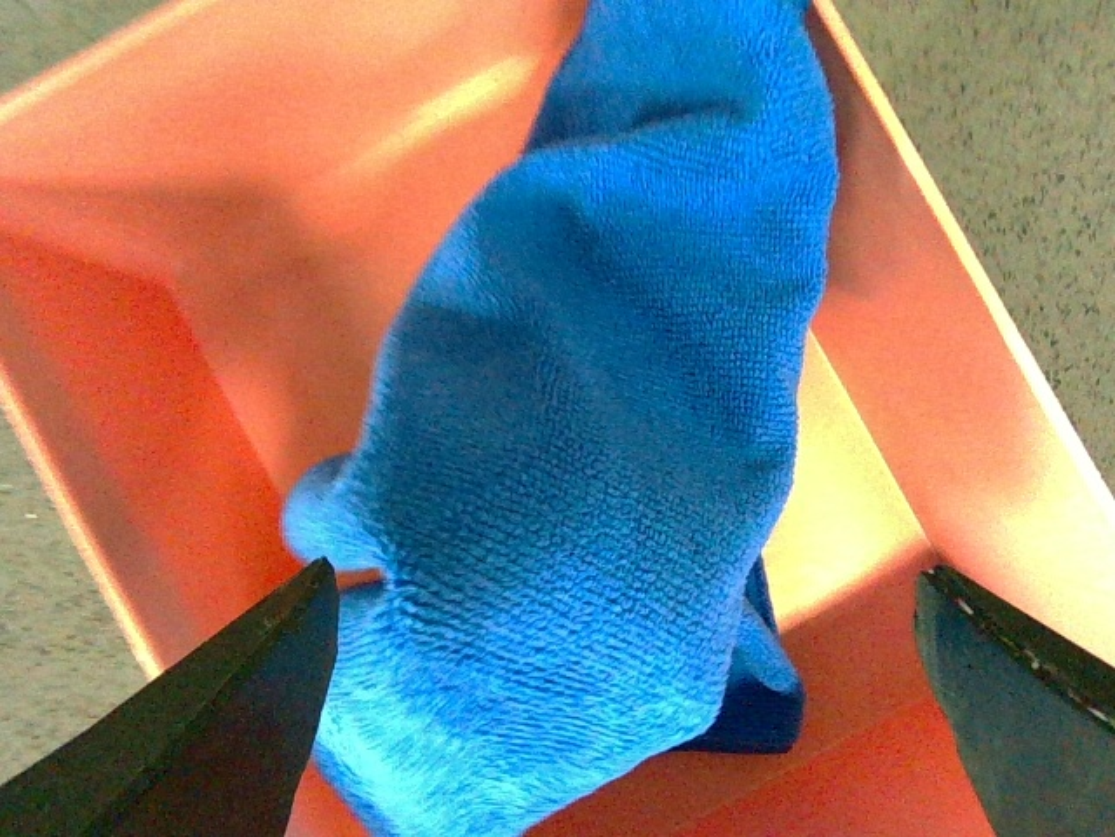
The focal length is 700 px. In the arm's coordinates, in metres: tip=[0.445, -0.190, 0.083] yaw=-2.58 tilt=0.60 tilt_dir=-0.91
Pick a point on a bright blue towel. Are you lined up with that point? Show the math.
Bright blue towel: at (593, 454)
Going straight down, the gripper lands at: (607, 547)
Gap right in the image ~ -0.004 m
Gap up in the image ~ 0.020 m
Image right, in the arm's axes = (cos(yaw), sin(yaw)) = (cos(-2.58), sin(-2.58)) = (-0.846, -0.533)
Image up, in the arm's axes = (-sin(yaw), cos(yaw)) = (0.533, -0.846)
Move = gap right * image right + gap up * image up = -0.004 * (-0.846, -0.533) + 0.020 * (0.533, -0.846) = (0.014, -0.015) m
Goal = tip + move = (0.445, -0.190) + (0.014, -0.015) = (0.459, -0.205) m
Distance to move = sqrt(0.014**2 + (-0.015)**2) = 0.021 m
Lined up (within 0.02 m)? 0.021 >= 0.02, so no
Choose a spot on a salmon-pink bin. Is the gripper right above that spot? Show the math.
Salmon-pink bin: at (211, 262)
Going straight down, the gripper lands at: (607, 547)
Gap right in the image ~ -0.172 m
Gap up in the image ~ 0.105 m
Image right, in the arm's axes = (cos(yaw), sin(yaw)) = (cos(-2.58), sin(-2.58)) = (-0.846, -0.533)
Image up, in the arm's axes = (-sin(yaw), cos(yaw)) = (0.533, -0.846)
Move = gap right * image right + gap up * image up = -0.172 * (-0.846, -0.533) + 0.105 * (0.533, -0.846) = (0.201, 0.003) m
Goal = tip + move = (0.445, -0.190) + (0.201, 0.003) = (0.646, -0.187) m
Distance to move = sqrt(0.201**2 + 0.003**2) = 0.201 m
Lined up (within 0.02 m)? 0.201 >= 0.02, so no
